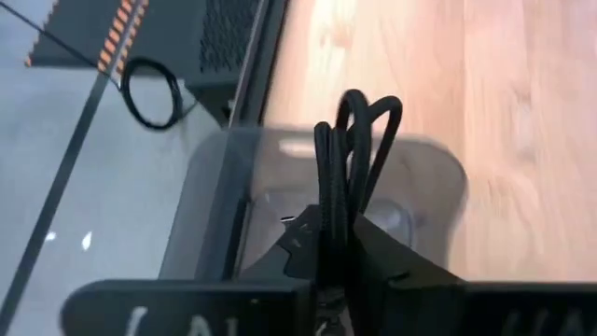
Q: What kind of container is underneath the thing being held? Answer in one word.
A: Bin
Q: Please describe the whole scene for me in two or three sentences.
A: Black gripper fingers at the bottom hold a bundle of looped black cord in front of a translucent plastic bin. A light wooden surface fills the right side. On the left there is a pale grey surface with a black loop of cable, and a dark object with orange stripes sits near the top.
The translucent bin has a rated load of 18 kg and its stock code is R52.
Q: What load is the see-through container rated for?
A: 18 kg
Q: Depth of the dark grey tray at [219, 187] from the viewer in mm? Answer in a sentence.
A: The camera sees the dark grey tray at [219, 187] at a depth of 172 millimeters.
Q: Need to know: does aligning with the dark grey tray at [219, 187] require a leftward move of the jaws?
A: yep
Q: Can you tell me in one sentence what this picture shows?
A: A black gripper holds a looped bundle of black cord above a see-through plastic bin.
